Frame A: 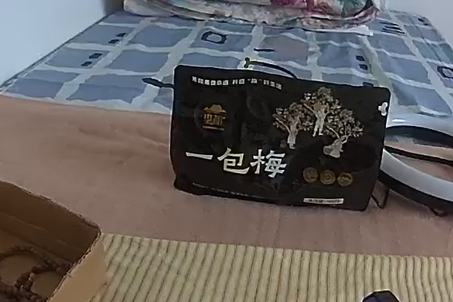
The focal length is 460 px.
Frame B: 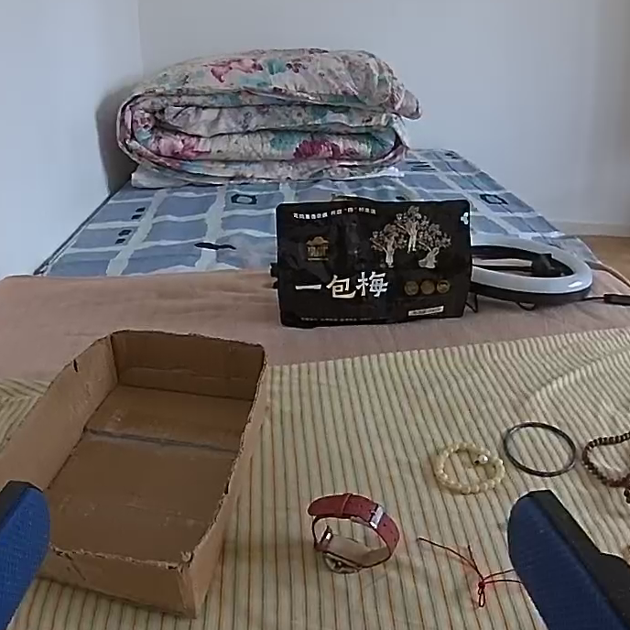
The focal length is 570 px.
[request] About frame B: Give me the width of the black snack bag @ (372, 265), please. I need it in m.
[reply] About 0.150m across.
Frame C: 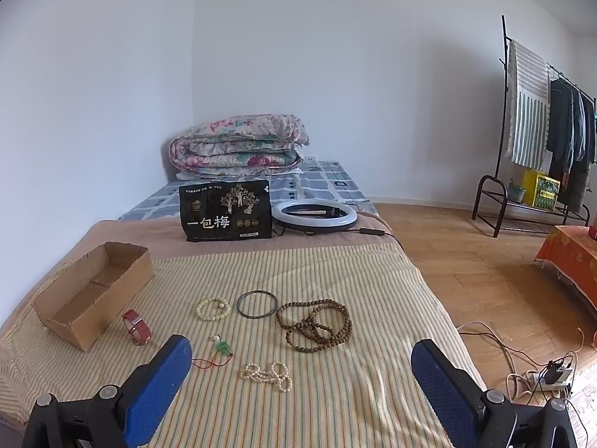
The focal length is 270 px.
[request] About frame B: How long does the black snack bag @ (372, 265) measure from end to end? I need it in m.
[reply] It comes to about 0.243m.
